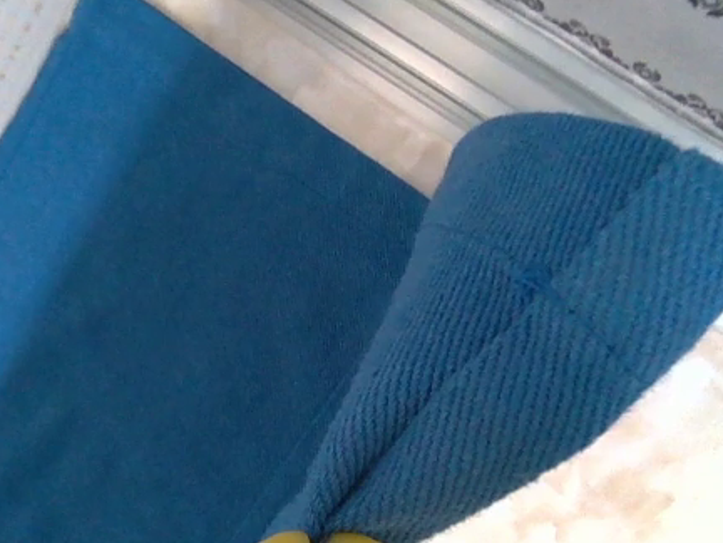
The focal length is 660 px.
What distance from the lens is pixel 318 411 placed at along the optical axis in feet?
0.968

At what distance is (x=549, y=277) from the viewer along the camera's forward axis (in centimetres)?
10.2

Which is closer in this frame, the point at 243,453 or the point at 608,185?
the point at 608,185

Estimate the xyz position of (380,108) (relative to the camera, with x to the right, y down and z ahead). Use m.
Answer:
(0.008, -0.069, 0.288)

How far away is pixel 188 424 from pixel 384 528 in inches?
9.20

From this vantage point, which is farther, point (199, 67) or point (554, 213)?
point (199, 67)

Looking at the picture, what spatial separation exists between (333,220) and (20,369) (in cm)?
17.9

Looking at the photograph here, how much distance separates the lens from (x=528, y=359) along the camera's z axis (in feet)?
0.323

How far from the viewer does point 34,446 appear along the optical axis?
0.321 meters

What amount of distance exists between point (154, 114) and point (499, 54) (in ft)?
0.508

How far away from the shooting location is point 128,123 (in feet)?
1.005

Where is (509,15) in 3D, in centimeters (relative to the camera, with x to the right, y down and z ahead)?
(6.1, -10.6, 28.7)

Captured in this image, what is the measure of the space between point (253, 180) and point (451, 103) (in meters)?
0.092

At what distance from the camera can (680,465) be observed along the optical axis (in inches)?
10.63

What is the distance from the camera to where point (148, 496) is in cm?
31.1

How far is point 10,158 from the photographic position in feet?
1.040

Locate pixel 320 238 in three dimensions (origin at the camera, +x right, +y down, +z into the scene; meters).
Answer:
(-0.018, -0.014, 0.292)

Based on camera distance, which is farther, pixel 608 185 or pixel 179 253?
pixel 179 253

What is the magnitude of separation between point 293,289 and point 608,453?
5.93 inches

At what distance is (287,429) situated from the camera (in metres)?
0.298
